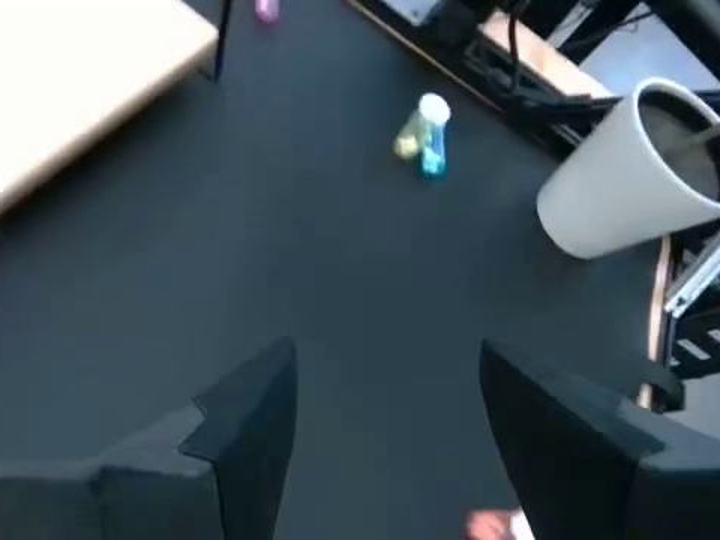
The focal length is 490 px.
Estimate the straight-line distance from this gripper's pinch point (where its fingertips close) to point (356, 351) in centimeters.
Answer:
26.5

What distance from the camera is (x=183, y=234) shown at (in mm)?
354

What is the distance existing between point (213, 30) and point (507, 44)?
36.9cm

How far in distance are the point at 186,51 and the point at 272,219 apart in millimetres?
143

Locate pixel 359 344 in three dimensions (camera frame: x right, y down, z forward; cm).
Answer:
(-0.1, 5.7, 37.5)

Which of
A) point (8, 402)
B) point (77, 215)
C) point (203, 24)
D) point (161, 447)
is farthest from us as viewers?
point (203, 24)

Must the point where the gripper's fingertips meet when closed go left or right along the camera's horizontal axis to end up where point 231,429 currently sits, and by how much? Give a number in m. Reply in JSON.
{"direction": "left", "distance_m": 0.023}

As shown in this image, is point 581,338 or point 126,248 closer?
point 126,248

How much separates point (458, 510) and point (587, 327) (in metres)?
0.230

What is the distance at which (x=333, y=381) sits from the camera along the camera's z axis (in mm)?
354

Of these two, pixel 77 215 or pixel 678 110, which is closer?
pixel 77 215

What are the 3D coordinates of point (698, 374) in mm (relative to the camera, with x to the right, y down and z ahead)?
(487, 151, 709)

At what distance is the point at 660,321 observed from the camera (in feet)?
1.723

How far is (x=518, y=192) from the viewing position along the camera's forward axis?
1.706 ft

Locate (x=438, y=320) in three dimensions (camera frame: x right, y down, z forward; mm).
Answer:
(66, 43, 414)

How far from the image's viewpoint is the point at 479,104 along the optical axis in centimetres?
55.6

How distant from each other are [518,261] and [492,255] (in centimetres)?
3.0

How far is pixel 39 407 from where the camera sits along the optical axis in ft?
0.901

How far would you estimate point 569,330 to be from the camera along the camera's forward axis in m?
0.468

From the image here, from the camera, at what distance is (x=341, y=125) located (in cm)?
46.1

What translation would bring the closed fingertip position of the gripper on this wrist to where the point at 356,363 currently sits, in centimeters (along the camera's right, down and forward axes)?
(-0.9, 5.1, 25.8)

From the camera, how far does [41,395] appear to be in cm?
27.7

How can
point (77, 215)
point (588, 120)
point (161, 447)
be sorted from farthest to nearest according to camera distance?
1. point (588, 120)
2. point (77, 215)
3. point (161, 447)

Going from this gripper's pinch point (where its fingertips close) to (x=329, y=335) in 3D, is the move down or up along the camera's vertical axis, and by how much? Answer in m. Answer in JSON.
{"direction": "down", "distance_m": 0.029}

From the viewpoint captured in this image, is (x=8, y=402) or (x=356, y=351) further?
(x=356, y=351)

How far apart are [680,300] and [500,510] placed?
13.22 inches

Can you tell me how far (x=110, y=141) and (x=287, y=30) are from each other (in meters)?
0.221
